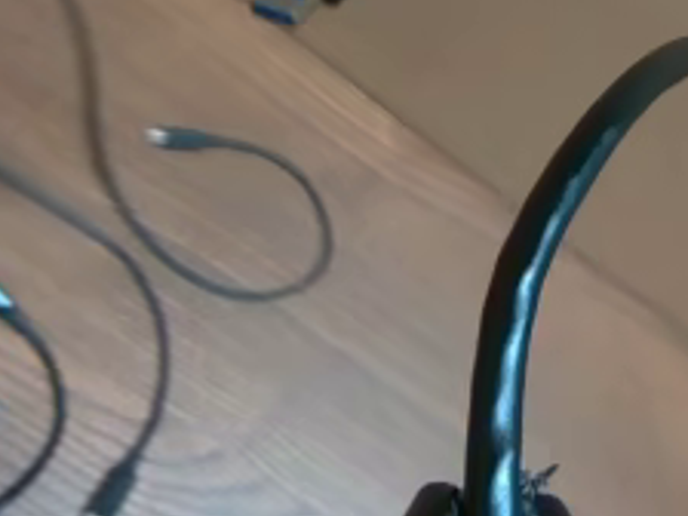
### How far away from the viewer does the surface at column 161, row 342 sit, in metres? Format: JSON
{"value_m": 0.586}

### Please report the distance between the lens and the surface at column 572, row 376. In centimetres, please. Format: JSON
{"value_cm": 68.3}

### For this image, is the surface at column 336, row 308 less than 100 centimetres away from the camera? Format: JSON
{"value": true}

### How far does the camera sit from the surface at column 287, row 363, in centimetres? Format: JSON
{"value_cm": 61.0}

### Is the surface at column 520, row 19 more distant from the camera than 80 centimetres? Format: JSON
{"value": false}

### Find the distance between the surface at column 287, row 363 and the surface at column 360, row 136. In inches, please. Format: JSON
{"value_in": 6.5}

